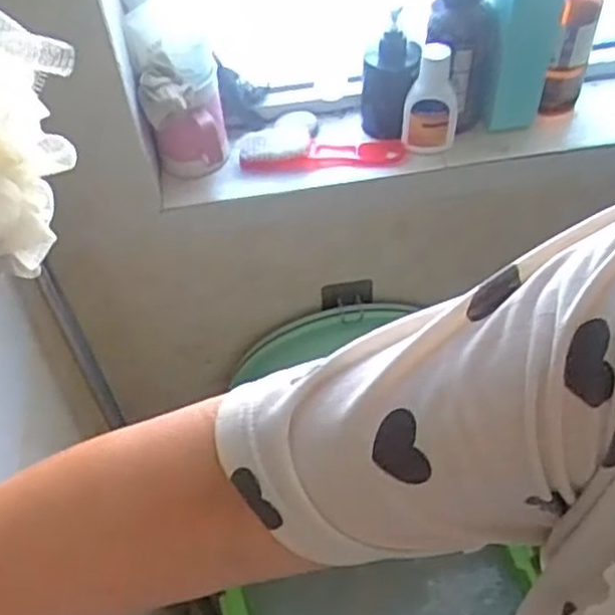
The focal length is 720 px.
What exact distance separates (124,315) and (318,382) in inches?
27.70

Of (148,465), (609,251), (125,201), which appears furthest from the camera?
(125,201)

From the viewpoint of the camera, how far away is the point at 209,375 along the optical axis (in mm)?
1049

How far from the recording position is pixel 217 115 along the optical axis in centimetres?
85.8

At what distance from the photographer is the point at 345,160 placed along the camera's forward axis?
2.864 ft

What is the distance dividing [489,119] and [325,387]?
0.670m

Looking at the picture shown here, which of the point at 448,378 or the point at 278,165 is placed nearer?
the point at 448,378

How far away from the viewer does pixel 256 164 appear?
2.868ft

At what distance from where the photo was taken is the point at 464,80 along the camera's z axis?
0.813 metres

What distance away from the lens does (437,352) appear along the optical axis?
0.269 m

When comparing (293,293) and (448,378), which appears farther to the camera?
(293,293)

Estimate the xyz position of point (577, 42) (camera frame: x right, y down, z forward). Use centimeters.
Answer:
(30.4, -29.8, 81.3)

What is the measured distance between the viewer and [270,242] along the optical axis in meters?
0.907

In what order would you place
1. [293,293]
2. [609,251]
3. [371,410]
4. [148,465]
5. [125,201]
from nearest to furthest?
[609,251], [371,410], [148,465], [125,201], [293,293]

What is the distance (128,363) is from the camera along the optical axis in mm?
999

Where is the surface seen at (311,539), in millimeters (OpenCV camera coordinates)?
(1, 95, 292)

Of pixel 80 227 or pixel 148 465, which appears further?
pixel 80 227

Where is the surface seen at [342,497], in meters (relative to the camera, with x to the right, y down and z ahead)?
(0.014, 0.074, 0.280)

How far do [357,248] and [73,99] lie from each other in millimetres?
383

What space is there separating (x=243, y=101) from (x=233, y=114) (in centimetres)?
2.3

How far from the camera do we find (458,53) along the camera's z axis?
77.9 centimetres

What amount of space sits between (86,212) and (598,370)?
27.69 inches

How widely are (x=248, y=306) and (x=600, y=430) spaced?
2.526 ft
